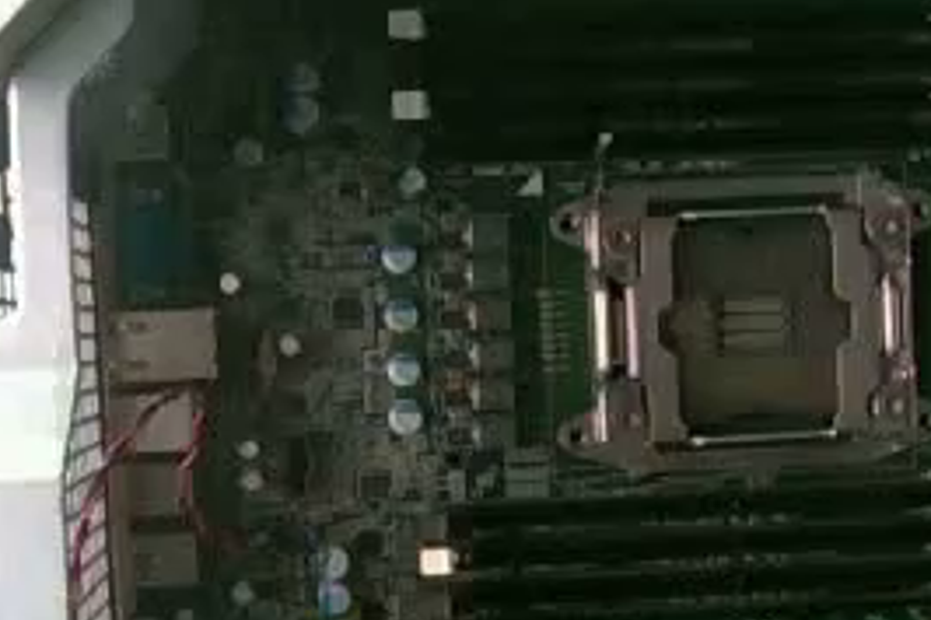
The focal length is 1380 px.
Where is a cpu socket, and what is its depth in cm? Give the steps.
Position in the image: (747, 295)
Endpoints: (593, 329), (911, 318)
Size in the image = √((911 - 593)² + (329 - 318)²) = 318 px
Actual size ≈ 8.3 cm
Distance from the camera = focal length · actual size / size in the image = 1380 · 8.3 / 318 = 36.0 cm
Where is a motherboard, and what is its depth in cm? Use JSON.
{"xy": [701, 411], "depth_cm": 35.9}
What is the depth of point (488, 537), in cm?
35.5
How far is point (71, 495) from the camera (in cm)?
21.6
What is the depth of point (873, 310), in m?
0.359
